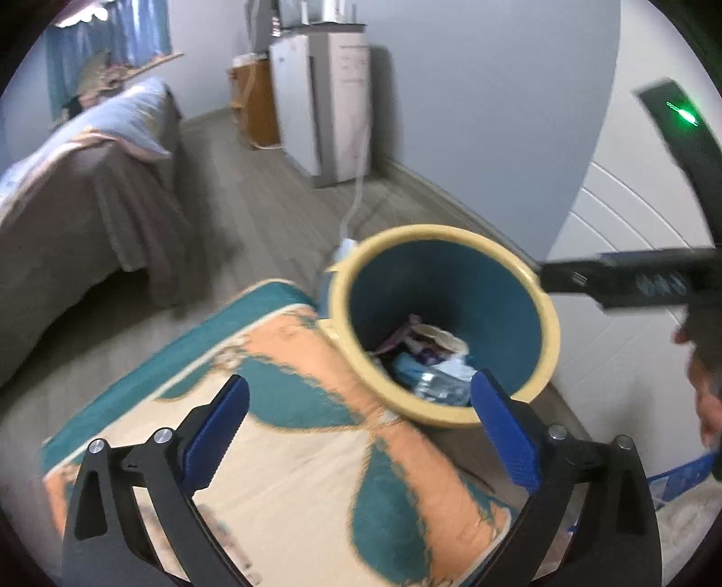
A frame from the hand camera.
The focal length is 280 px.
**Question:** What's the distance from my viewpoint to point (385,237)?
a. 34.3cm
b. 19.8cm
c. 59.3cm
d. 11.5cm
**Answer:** a.

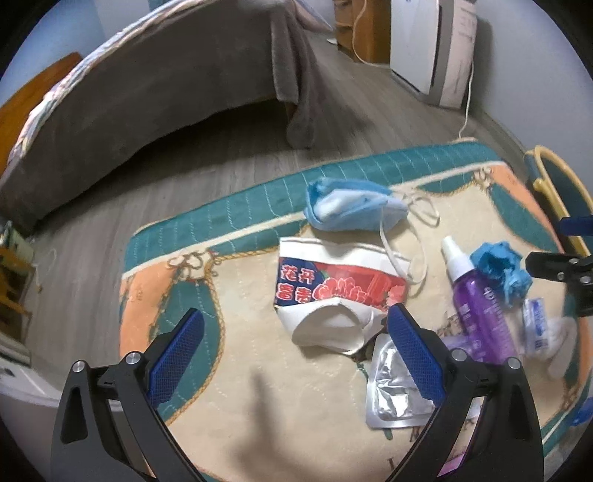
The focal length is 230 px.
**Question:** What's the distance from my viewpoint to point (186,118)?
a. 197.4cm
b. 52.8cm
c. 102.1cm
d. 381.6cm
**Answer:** b.

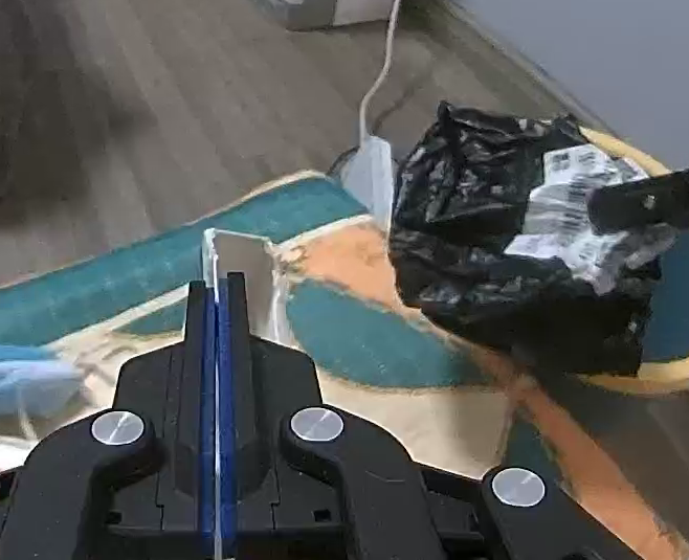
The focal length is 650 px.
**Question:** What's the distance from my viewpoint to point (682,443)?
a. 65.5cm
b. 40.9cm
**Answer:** a.

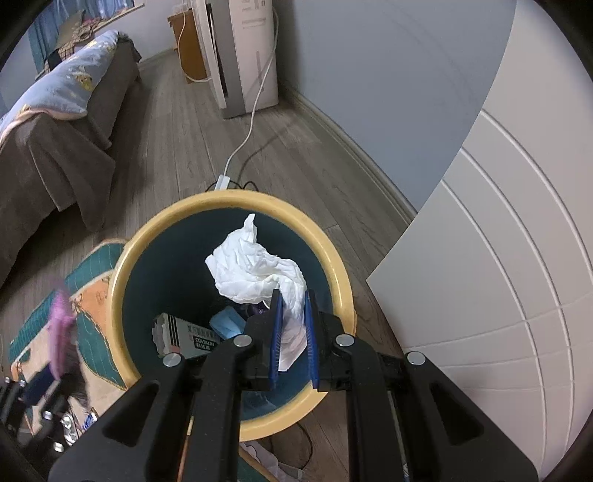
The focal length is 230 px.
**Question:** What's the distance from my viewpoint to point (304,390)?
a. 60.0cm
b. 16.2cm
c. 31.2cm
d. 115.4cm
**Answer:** b.

